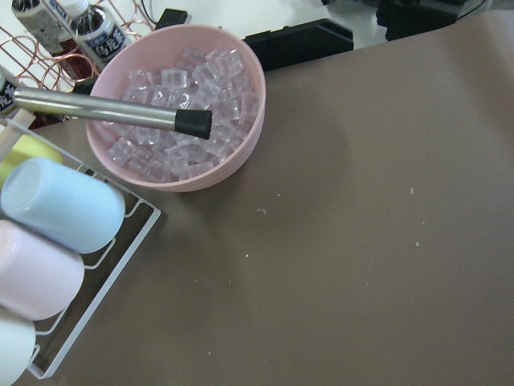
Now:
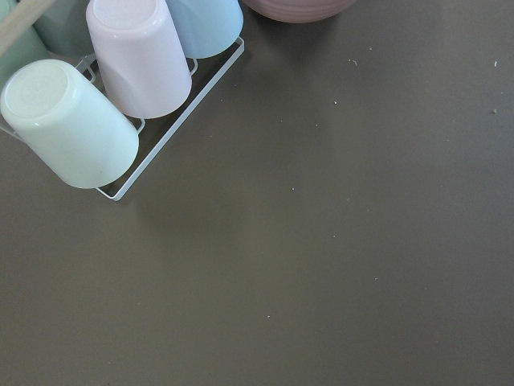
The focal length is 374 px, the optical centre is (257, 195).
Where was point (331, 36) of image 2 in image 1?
[240, 187]
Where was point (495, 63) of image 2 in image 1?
[411, 190]
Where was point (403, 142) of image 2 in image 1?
[318, 291]
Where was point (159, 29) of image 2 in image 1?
[12, 264]
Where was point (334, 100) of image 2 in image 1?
[245, 253]
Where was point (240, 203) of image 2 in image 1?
[157, 373]
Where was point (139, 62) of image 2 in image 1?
[3, 291]
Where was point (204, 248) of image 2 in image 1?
out of view
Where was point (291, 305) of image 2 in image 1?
out of view
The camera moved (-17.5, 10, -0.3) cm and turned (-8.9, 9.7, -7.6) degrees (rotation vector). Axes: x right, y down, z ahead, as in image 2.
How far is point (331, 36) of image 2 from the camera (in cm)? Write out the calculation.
Match in image 1: (240, 187)
Lens distortion: small
With the camera's turn undone = (240, 187) rotated by (8.9, -9.7, 7.6) degrees = (180, 121)
Parallax in x = 180 − 331 = -151 px
Pixels from centre = 180 − 257 = -77 px
Depth = (focal length × move right − pixels from centre × move ahead) / parallax = (374 × (-17.5) − (-77) × (-0.3)) / (-151) = (-6545 − 23.1) / (-151) = -6568.1 / (-151) = 43.5 cm
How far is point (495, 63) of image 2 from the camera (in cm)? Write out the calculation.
Match in image 1: (411, 190)
Lens distortion: small
With the camera's turn undone = (411, 190) rotated by (8.9, -9.7, 7.6) degrees = (345, 149)
Parallax in x = 345 − 495 = -150 px
Pixels from centre = 345 − 257 = 88 px
Depth = (focal length × move right − pixels from centre × move ahead) / parallax = (374 × (-17.5) − 88 × (-0.3)) / (-150) = (-6545 − (-26.4)) / (-150) = -6518.6 / (-150) = 43.5 cm
